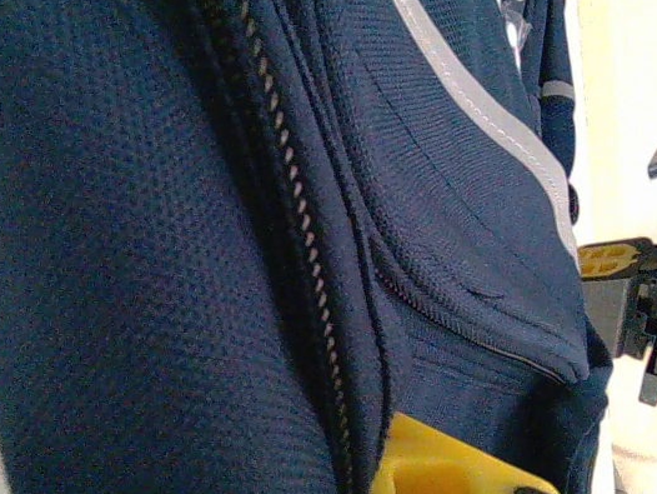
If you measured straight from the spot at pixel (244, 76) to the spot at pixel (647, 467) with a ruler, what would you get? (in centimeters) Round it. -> Approx. 77 cm.
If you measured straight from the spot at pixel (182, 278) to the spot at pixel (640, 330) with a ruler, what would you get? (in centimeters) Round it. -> Approx. 30 cm.
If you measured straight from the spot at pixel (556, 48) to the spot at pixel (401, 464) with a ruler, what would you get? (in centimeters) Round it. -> Approx. 48 cm.
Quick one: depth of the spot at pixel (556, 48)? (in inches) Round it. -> Approx. 18 in.
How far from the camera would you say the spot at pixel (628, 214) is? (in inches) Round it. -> Approx. 24 in.
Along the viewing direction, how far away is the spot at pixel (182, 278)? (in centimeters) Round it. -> Approx. 6 cm.
